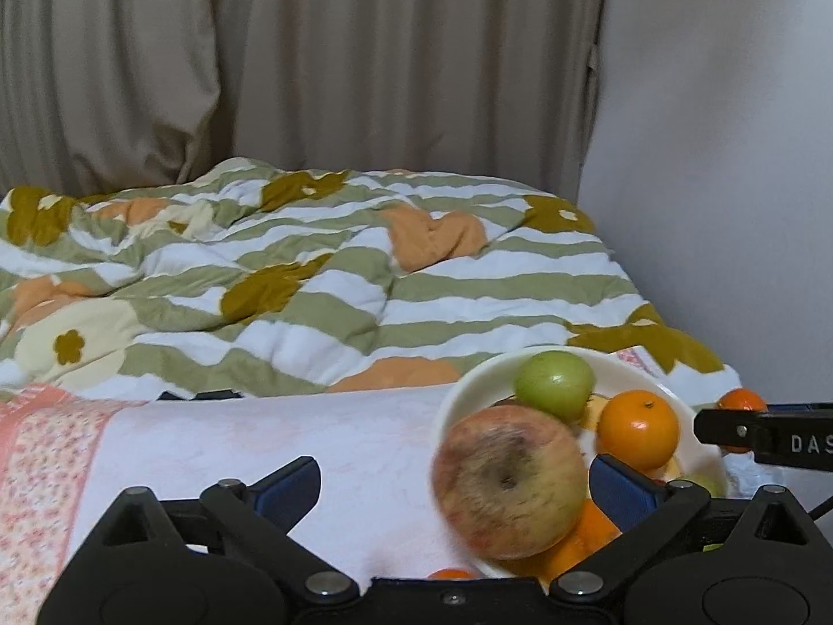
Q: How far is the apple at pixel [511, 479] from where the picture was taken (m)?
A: From the viewpoint of this photo, the apple at pixel [511, 479] is 0.175 metres away.
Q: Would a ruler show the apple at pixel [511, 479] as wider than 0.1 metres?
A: No.
